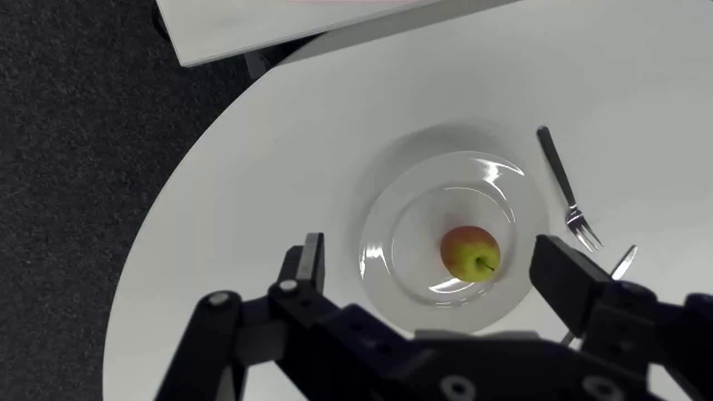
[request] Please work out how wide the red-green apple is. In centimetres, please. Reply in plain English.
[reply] Around 6.8 centimeters, I'd say.
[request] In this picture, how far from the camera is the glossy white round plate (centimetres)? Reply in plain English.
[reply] Estimated at 45.8 centimeters.
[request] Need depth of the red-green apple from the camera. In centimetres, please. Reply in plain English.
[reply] Somewhere near 43.5 centimeters.
